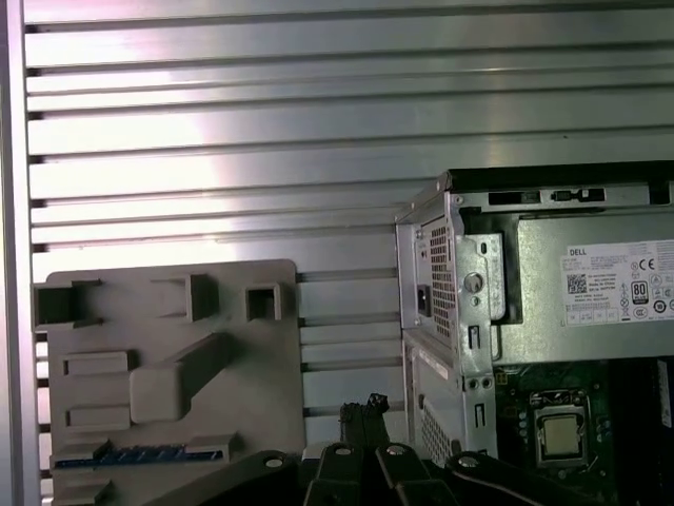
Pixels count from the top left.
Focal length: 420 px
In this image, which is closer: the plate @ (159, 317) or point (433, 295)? It's point (433, 295).
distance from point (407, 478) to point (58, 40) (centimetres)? Around 46.1 centimetres.
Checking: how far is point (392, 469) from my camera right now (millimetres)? It's about 102 millimetres away.
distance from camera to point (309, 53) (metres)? About 0.379 metres.
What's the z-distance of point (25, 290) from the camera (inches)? Depth: 14.5 inches.
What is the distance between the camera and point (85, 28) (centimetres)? Point (85, 28) sits about 37.7 centimetres away.
